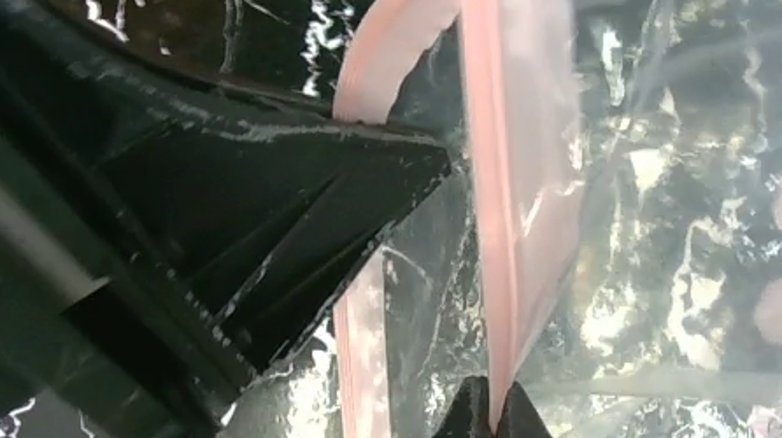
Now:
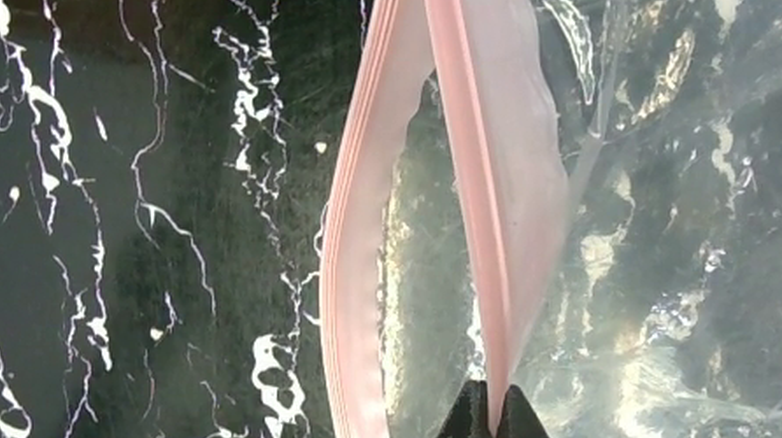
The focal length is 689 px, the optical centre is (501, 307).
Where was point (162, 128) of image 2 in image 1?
[230, 57]
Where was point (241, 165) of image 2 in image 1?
[308, 91]
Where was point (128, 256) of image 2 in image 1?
hidden
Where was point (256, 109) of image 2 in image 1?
[328, 38]
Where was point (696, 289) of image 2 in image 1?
[733, 198]
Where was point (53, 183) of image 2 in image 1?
hidden
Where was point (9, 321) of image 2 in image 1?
hidden
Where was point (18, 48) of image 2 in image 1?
out of view
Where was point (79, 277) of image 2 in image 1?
hidden
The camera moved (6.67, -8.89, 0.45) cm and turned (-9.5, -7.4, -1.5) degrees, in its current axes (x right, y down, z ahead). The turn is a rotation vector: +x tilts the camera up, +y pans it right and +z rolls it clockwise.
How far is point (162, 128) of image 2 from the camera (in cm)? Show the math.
In image 1: (230, 57)
Lens distortion: small
Corrected for the turn = (230, 57) rotated by (9.5, 7.4, 1.5) degrees = (320, -74)
Shift in y = -74 − 128 = -202 px
Pixels from centre = -74 − 307 = -381 px
Depth = (focal length × move down − pixels from centre × move ahead) / shift = (689 × (-8.89) − (-381) × 0.45) / (-202) = (-6125.21 − (-171.45)) / (-202) = -5953.76 / (-202) = 29.5 cm
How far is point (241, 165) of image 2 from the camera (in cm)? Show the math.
In image 1: (308, 91)
Lens distortion: small
Corrected for the turn = (308, 91) rotated by (9.5, 7.4, 1.5) degrees = (399, -39)
Shift in y = -39 − 165 = -204 px
Pixels from centre = -39 − 307 = -346 px
Depth = (focal length × move down − pixels from centre × move ahead) / shift = (689 × (-8.89) − (-346) × 0.45) / (-204) = (-6125.21 − (-155.7)) / (-204) = -5969.51 / (-204) = 29.3 cm
